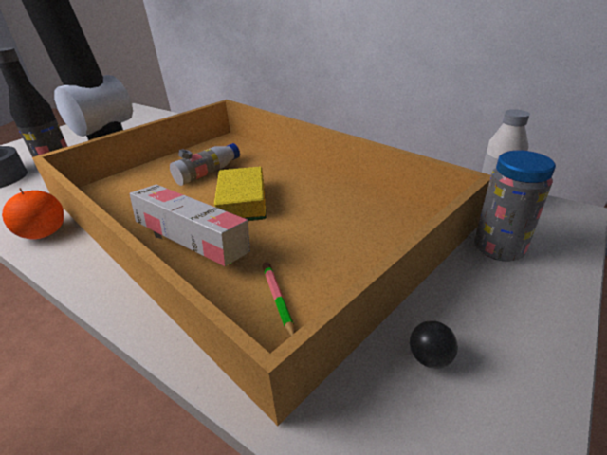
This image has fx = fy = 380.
**Would you say the bottle at (203, 163) or the spot at pixel (449, 250) is farther from the camera?**
bottle at (203, 163)

**How much depth separates the box at (192, 224) from the sponge at (242, 192)? I need it in centimetres. Digits only.**
10.7

**In the actual world, the box at (192, 224) is how far from the bottle at (203, 163)? I need it in centimetres. Digits only.**
24.5

**What is the depth separation between the spot at pixel (321, 325) and the spot at pixel (606, 445), the farther of the two? I need it in centimetres. Digits only.**
76.6

**Give the depth of the spot at pixel (211, 210) relative to the camera. I need it in centimetres. Digits only.**
48.1

**Which one is closer up, the spot at pixel (400, 135) or the spot at pixel (334, 316)?**
spot at pixel (334, 316)

**What's the distance to the spot at pixel (300, 339) from the camera position? I need it in centimetres. Digits only.**
29.7

